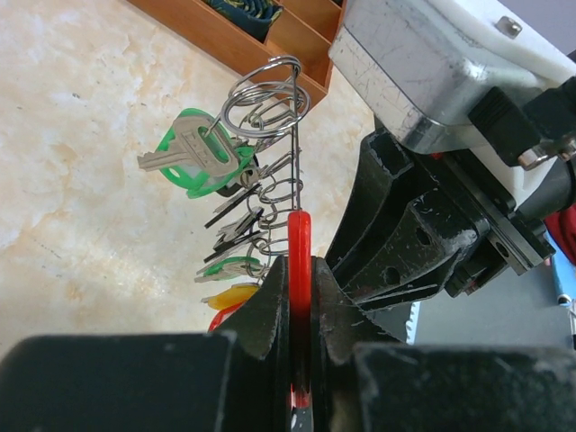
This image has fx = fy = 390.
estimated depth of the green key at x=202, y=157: 19 cm
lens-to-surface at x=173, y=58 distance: 41 cm
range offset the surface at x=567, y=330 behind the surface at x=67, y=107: 34 cm
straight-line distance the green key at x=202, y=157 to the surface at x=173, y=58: 27 cm
